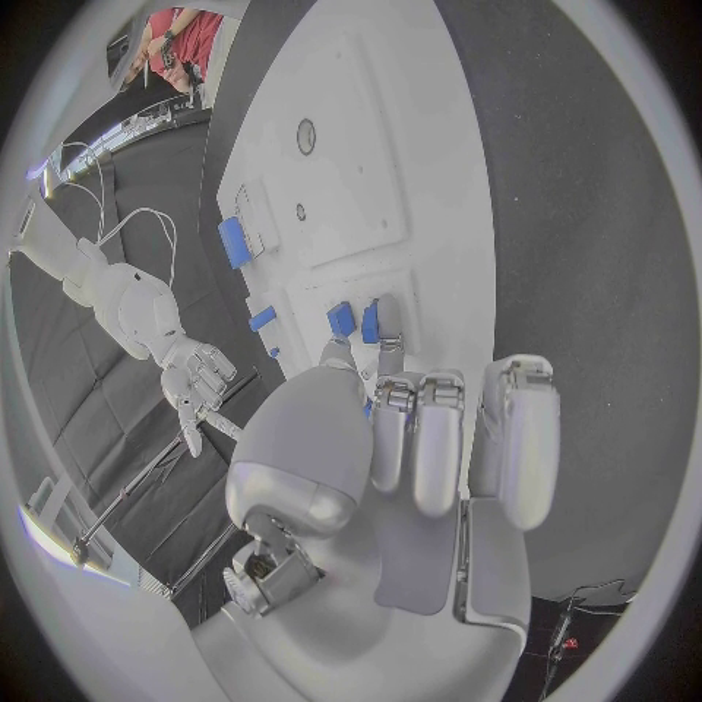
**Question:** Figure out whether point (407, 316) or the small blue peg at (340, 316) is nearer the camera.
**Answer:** point (407, 316)

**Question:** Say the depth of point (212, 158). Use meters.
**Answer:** 0.272

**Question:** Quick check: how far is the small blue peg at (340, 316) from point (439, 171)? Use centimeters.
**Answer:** 11.1

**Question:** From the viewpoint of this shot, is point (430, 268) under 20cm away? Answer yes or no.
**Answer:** yes

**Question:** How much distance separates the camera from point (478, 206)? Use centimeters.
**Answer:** 8.4

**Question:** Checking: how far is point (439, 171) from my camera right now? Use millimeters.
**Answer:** 88

